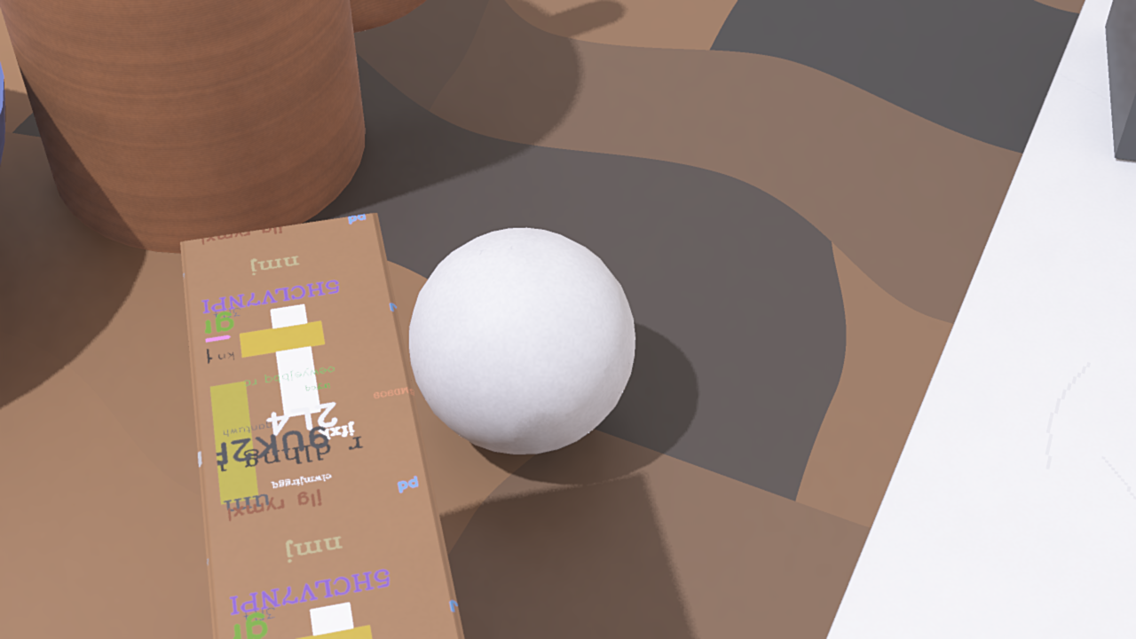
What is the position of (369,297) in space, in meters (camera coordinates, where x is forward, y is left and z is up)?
(0.228, 0.028, 0.003)

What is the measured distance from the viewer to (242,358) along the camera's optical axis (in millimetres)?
220

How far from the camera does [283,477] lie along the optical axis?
206mm

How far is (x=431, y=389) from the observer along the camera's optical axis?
29.7 centimetres

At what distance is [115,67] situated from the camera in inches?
12.51

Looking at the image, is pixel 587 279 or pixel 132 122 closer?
pixel 587 279

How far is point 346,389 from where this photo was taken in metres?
0.22

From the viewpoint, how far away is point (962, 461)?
316 mm

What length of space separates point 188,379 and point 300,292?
11.0cm

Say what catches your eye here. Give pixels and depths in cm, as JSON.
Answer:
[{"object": "ball", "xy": [522, 341], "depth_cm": 28.7}]

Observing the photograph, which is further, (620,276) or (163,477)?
(620,276)

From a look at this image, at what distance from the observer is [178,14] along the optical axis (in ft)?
1.02

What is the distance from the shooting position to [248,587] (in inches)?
7.68

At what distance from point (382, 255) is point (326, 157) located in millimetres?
128

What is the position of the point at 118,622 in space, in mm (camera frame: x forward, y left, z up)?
(291, 80, -54)

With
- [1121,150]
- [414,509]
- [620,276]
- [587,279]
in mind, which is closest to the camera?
[414,509]

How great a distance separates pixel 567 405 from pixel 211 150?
99 millimetres

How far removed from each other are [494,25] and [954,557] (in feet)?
0.61
